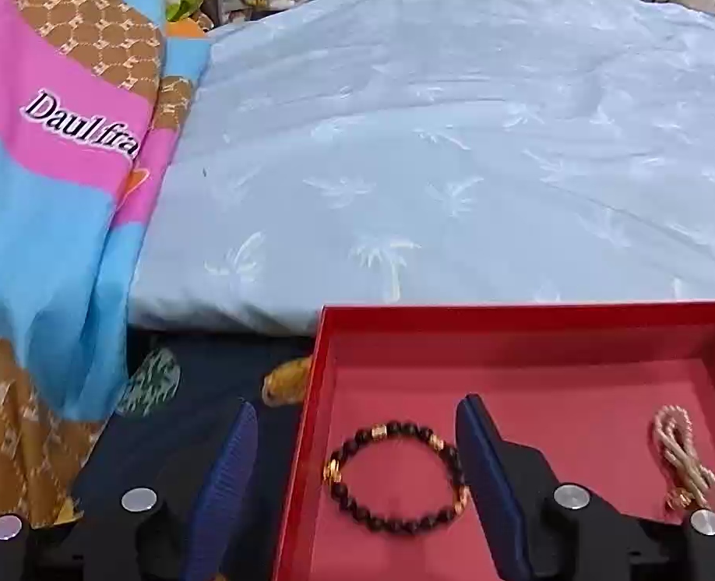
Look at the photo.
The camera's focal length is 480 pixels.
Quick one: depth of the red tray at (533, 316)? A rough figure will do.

23 cm.

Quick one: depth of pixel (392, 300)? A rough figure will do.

25 cm.

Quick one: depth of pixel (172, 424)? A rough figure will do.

25 cm.

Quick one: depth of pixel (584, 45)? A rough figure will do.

58 cm.

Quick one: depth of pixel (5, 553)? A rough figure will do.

6 cm.

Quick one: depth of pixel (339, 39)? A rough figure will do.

61 cm.

